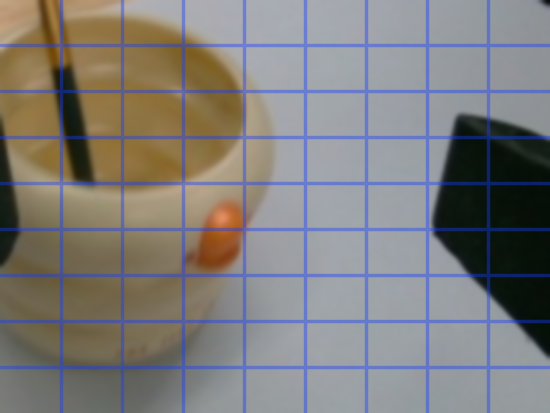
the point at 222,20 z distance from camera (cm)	36.4
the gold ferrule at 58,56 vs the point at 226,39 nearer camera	gold ferrule at 58,56
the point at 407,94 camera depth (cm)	36.9
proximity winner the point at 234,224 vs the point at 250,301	point at 234,224
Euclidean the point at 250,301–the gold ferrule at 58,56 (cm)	13.2
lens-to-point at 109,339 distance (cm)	17.2
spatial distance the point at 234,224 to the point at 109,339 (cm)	6.7
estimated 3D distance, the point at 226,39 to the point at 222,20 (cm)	2.2
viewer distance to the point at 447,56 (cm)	41.4
